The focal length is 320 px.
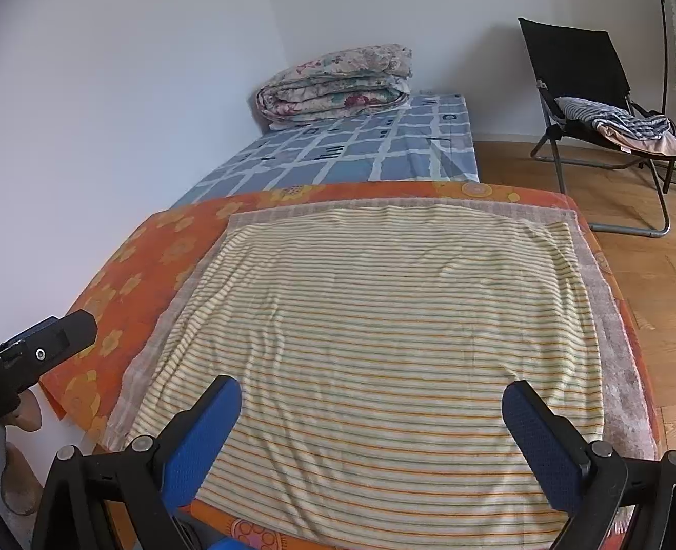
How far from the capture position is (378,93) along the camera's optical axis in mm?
1234

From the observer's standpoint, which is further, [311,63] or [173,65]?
[311,63]

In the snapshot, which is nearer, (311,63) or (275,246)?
(275,246)

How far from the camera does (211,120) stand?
1152 millimetres

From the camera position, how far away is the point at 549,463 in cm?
5.9

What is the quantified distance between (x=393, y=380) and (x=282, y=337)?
14.3 centimetres

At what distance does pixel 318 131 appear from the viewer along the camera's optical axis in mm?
1225

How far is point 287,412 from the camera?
291 mm

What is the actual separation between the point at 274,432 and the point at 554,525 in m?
0.27

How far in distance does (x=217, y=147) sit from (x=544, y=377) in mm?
1367

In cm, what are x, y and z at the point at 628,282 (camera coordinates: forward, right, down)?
(62.7, 83.8, 1.3)

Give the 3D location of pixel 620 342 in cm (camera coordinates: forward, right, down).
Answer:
(24.6, 32.0, 7.5)

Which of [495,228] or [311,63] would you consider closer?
[495,228]

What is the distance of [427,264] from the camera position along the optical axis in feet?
1.32

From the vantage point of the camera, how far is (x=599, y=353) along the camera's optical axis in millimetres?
249

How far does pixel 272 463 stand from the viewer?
0.836ft

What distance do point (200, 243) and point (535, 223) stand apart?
0.64 m

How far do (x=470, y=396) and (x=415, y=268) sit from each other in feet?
0.62

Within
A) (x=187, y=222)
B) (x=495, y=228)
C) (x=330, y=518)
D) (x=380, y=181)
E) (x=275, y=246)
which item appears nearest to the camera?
(x=330, y=518)

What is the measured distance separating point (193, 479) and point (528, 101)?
1956mm

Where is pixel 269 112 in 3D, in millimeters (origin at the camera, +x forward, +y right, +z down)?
(1376, -351, -788)

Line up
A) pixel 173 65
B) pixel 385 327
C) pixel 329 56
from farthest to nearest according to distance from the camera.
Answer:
pixel 329 56 → pixel 173 65 → pixel 385 327

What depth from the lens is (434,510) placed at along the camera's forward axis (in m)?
0.19
